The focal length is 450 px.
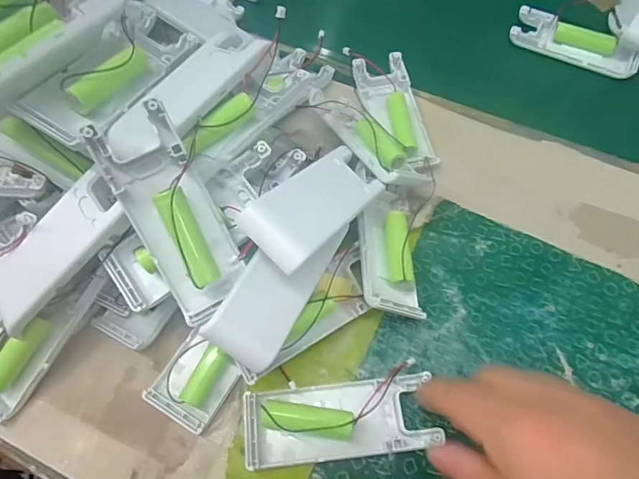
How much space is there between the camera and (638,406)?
256 mm

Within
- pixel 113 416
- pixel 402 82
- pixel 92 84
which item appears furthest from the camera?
pixel 402 82

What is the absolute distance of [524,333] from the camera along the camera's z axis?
0.273 metres

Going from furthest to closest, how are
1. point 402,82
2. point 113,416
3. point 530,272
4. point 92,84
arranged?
point 402,82 > point 530,272 > point 113,416 > point 92,84

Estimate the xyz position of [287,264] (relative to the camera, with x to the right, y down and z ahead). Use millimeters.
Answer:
(-15, 11, 208)

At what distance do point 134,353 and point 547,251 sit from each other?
0.875 feet

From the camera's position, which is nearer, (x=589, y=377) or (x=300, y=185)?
(x=300, y=185)

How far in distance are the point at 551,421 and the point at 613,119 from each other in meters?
0.820

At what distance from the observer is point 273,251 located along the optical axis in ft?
0.685

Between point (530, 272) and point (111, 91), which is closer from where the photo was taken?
point (111, 91)

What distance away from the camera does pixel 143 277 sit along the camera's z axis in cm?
23.9

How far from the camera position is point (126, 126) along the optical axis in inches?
9.51

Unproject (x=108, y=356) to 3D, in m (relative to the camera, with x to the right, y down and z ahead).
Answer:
(-0.126, 0.070, 0.268)

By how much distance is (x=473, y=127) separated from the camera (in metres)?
0.338

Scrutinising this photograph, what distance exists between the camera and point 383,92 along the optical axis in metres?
0.346

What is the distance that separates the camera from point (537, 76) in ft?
2.626

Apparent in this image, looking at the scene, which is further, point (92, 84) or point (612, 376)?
point (612, 376)

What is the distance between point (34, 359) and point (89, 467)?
6.7cm

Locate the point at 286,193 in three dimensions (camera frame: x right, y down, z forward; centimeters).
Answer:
(-1.7, -2.4, 22.9)

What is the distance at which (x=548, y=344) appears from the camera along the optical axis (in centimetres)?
27.0

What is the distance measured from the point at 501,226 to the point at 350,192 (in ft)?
0.384

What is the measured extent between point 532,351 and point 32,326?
11.23 inches

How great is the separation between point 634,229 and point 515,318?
10.8 centimetres
